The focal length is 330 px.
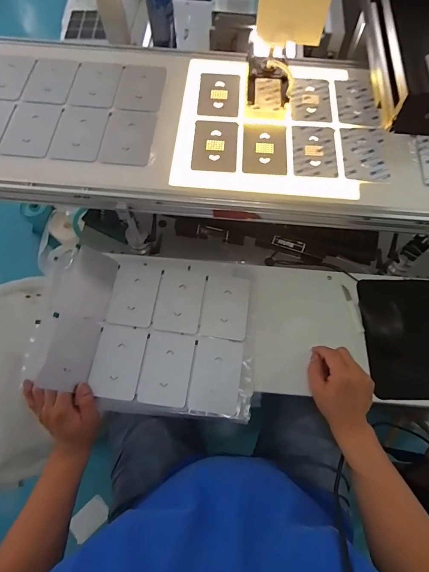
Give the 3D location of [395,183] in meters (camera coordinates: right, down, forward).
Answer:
(0.291, -0.165, 0.526)

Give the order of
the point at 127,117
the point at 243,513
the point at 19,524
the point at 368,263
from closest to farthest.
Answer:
the point at 243,513, the point at 19,524, the point at 127,117, the point at 368,263

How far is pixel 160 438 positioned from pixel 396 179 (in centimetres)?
59.7

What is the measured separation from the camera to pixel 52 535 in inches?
18.91

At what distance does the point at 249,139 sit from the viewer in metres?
0.56

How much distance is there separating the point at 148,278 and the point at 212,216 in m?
0.17

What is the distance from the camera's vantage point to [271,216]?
537 mm

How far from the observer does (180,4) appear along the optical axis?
3.099ft

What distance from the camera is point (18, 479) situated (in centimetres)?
69.6

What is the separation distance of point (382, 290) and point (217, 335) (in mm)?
317

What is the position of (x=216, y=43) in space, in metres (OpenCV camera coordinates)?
(0.005, -0.536, 0.733)

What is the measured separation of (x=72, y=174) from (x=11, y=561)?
1.809ft

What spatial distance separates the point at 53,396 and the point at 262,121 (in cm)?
56.7

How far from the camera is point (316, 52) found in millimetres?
717

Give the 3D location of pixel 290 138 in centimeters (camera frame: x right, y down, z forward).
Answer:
(12.9, -25.1, 56.0)

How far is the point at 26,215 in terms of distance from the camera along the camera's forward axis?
1.33m

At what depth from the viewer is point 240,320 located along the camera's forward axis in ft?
1.91

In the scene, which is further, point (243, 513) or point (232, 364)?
point (232, 364)

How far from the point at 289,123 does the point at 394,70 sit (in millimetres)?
168

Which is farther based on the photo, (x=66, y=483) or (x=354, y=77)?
(x=354, y=77)

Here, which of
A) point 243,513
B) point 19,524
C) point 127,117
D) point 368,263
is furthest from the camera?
point 368,263

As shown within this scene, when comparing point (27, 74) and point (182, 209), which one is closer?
point (182, 209)

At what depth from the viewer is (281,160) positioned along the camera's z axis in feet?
1.77
